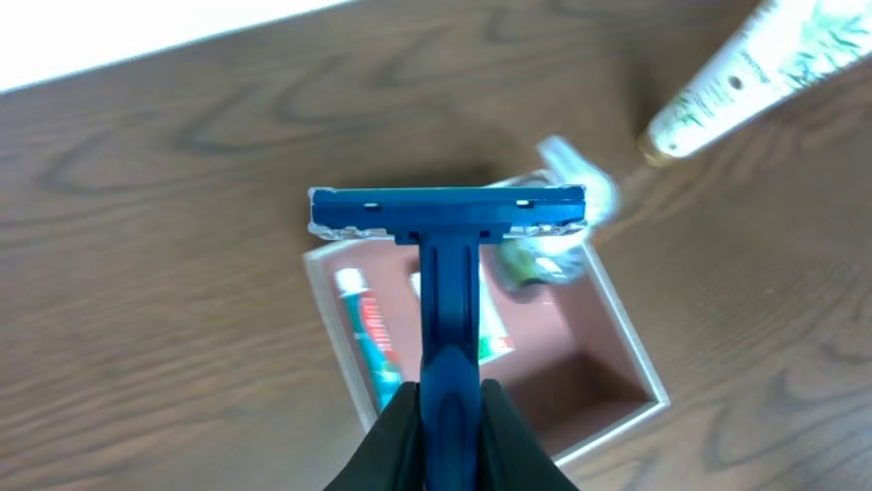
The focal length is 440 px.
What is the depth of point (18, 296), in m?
0.352
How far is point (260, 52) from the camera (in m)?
0.442
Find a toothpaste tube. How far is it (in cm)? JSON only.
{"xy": [800, 40], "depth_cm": 30.3}
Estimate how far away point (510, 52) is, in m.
0.483
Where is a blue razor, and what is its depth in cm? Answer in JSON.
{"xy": [446, 218], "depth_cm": 8.0}
